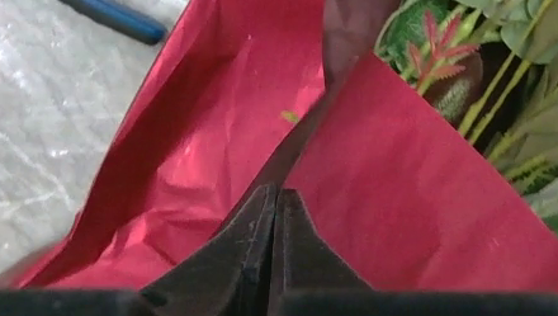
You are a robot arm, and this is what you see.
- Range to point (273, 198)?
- around 5.2 inches
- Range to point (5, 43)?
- around 9.2 inches
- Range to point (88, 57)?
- around 9.4 inches
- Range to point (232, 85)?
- around 9.1 inches
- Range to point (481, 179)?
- around 7.1 inches
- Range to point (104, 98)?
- around 9.7 inches
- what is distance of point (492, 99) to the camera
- around 9.1 inches
